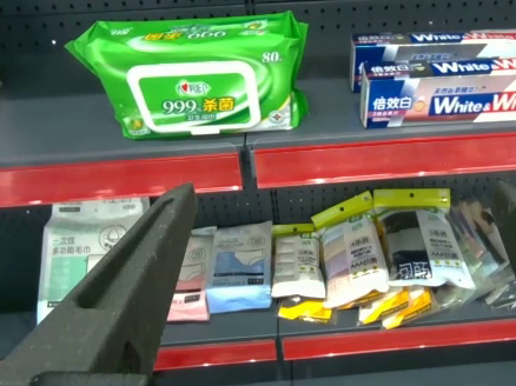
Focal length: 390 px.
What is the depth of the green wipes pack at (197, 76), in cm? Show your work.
Real size: about 18.2 cm
Edge pixels: (102, 81), (297, 71)
Size in pixels = sqrt((297 - 102)^2 + (81 - 71)^2) = 195 px
Depth = focal length * real size / size in pixels = 390 * 18.2 / 195 = 36.4 cm
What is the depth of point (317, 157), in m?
0.399
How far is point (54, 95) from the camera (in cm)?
48.9
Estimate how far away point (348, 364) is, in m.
0.940
